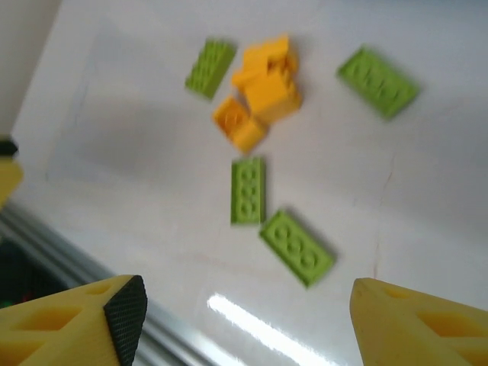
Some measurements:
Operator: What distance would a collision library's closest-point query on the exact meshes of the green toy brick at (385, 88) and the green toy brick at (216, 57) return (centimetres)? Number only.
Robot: 12.5
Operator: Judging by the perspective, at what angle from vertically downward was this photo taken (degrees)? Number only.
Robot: 31
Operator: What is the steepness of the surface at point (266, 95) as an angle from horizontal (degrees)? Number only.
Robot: 2
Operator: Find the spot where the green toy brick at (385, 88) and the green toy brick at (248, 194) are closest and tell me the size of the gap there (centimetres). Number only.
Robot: 9.9
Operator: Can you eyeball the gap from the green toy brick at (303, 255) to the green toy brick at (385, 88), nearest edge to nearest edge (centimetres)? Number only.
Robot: 11.1
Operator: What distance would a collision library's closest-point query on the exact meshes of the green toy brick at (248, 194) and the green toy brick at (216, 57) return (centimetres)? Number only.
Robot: 8.8
